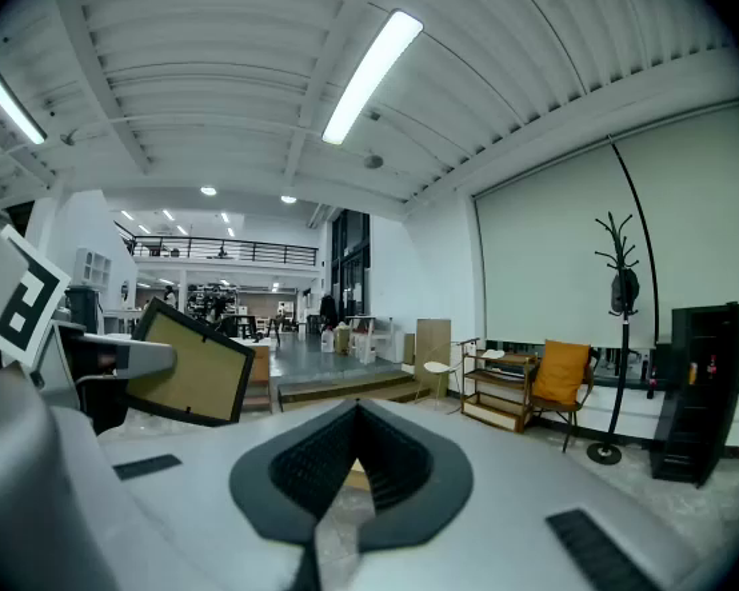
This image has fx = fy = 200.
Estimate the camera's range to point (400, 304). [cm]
339.9 centimetres
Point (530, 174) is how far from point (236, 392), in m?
2.895 metres
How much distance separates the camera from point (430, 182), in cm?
264.9 centimetres
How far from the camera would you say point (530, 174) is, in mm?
1735 millimetres
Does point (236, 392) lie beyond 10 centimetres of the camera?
yes
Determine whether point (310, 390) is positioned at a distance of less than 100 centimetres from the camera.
no
